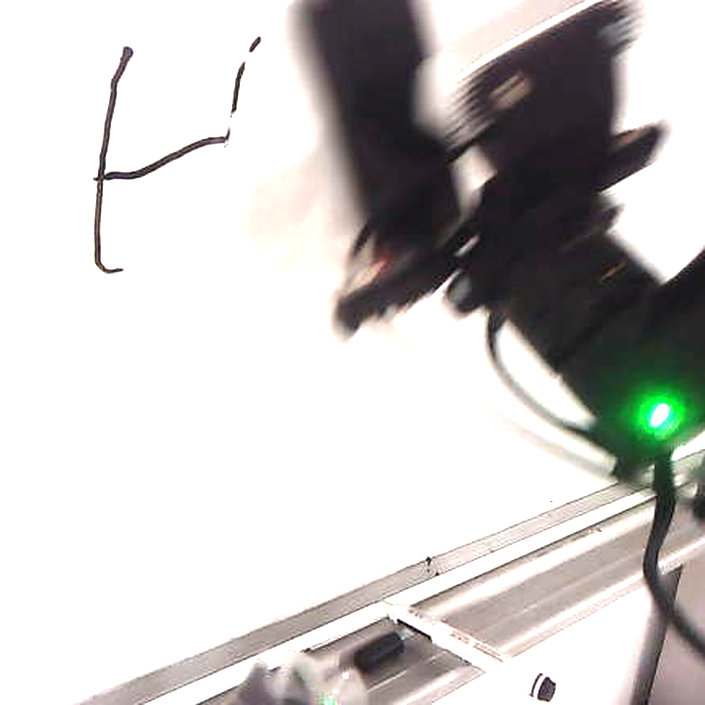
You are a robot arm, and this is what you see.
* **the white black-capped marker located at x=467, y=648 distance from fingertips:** 40.3cm
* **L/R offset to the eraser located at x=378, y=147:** right by 2.2cm
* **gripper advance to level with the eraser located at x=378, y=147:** 27.3cm
